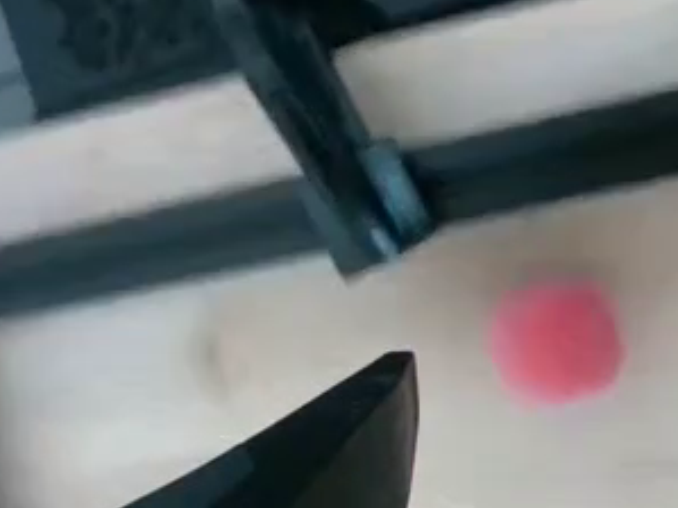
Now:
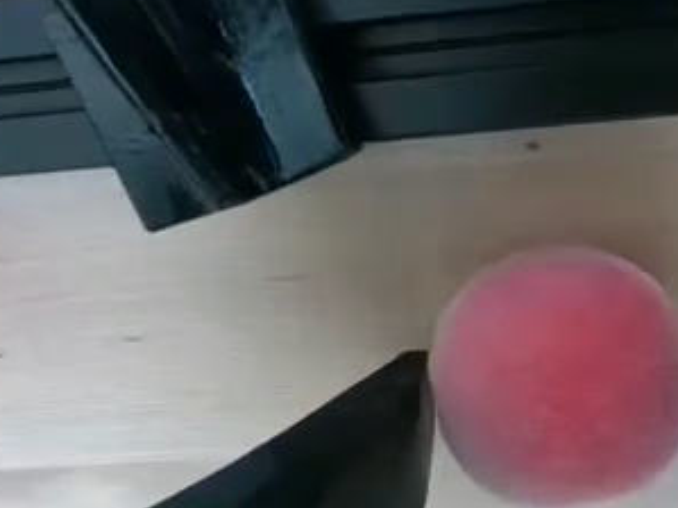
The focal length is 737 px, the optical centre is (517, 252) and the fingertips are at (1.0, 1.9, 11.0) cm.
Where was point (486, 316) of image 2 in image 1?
[507, 311]
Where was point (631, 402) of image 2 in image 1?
[590, 341]
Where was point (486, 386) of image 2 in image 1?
[509, 344]
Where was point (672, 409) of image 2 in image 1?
[613, 333]
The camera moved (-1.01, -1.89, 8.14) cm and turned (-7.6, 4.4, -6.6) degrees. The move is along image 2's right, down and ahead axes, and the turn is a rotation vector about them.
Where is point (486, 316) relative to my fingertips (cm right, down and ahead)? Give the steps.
Match in image 1: (507, 311)
Lens distortion: small
Without the rotation = (507, 311) rotated by (7.6, -4.4, 6.6) degrees = (449, 208)
Disparity in y = 208 - 316 = -108 px
Pixels from centre = 208 - 252 = -44 px
Depth = (focal length * move down - pixels from centre * move ahead) / disparity = (737 * (-1.89) - (-44) * 8.14) / (-108) = (-1392.93 - (-358.16)) / (-108) = -1034.77 / (-108) = 9.6 cm
Right of the camera = (x - centre x) * depth / focal length = (486 - 517) * 9.6 / 737 = -0.4 cm
Down from the camera = (y - centre y) * depth / focal length = (316 - 252) * 9.6 / 737 = 0.8 cm
Offset = (right, down, depth) - fingertips = (-0.4, 0.8, 9.6) - (1.0, 1.9, 11.0) = (-1.4, -1.1, -1.4) cm
If I closed now, would that point be between the fingertips? maybe
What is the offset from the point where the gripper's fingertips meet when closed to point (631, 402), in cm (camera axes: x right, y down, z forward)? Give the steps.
Match in image 1: (590, 341)
Lens distortion: small
Without the rotation = (590, 341) rotated by (7.6, -4.4, 6.6) degrees = (528, 247)
Disparity in y = 247 - 402 = -155 px
Pixels from centre = 247 - 252 = -5 px
Depth = (focal length * move down - pixels from centre * move ahead) / disparity = (737 * (-1.89) - (-5) * 8.14) / (-155) = (-1392.93 - (-40.7)) / (-155) = -1352.23 / (-155) = 8.7 cm
Right of the camera = (x - centre x) * depth / focal length = (631 - 517) * 8.7 / 737 = 1.3 cm
Down from the camera = (y - centre y) * depth / focal length = (402 - 252) * 8.7 / 737 = 1.8 cm
Offset = (right, down, depth) - fingertips = (1.3, 1.8, 8.7) - (1.0, 1.9, 11.0) = (0.3, -0.1, -2.3) cm
If I closed now, would that point be between the fingertips? yes
